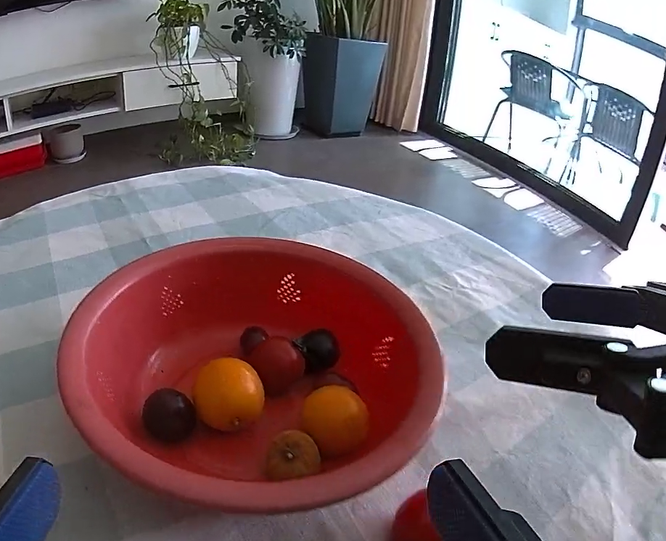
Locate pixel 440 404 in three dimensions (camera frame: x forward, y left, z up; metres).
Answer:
(0.197, -0.051, -0.060)

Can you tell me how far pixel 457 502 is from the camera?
0.292ft

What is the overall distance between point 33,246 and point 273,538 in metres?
0.341

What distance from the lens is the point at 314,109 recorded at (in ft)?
7.466

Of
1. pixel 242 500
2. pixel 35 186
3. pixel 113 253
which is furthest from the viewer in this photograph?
pixel 35 186

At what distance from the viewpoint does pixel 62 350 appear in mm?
183

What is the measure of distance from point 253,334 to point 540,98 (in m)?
2.547

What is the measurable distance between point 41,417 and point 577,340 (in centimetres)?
26.6

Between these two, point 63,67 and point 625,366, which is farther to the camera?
point 63,67

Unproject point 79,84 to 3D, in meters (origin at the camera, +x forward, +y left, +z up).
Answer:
(1.683, 1.087, 0.899)

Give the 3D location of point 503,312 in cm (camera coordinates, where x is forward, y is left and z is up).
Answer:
(37.2, -15.1, -3.2)

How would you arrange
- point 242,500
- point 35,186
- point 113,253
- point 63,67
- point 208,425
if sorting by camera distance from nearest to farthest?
1. point 242,500
2. point 208,425
3. point 113,253
4. point 35,186
5. point 63,67

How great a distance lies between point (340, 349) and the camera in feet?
0.925

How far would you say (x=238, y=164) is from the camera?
1.819 metres

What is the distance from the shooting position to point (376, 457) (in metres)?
0.166

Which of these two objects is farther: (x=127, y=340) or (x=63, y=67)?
(x=63, y=67)

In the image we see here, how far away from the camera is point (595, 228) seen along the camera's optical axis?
195.2 centimetres

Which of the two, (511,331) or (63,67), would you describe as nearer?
(511,331)

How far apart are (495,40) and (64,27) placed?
2288 mm

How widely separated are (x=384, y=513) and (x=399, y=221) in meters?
0.334

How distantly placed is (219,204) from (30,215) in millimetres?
208

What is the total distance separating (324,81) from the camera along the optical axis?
211.9 centimetres

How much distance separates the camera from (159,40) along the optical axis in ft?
5.205
